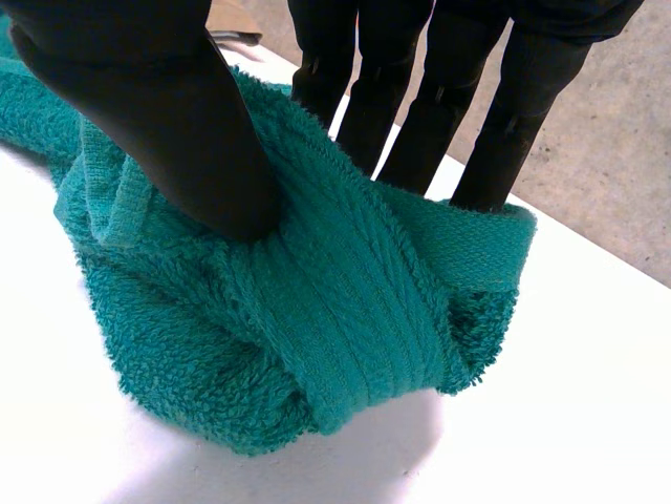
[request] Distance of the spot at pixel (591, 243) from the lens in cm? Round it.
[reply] 57 cm
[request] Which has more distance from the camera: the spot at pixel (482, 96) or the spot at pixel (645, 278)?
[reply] the spot at pixel (482, 96)
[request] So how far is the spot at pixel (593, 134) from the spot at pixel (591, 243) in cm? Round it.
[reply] 15 cm
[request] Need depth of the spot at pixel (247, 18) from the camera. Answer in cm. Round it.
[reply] 63 cm
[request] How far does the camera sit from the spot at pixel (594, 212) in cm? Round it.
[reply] 57 cm
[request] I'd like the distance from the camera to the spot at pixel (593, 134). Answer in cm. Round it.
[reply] 56 cm
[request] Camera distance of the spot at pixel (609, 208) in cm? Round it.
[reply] 56 cm
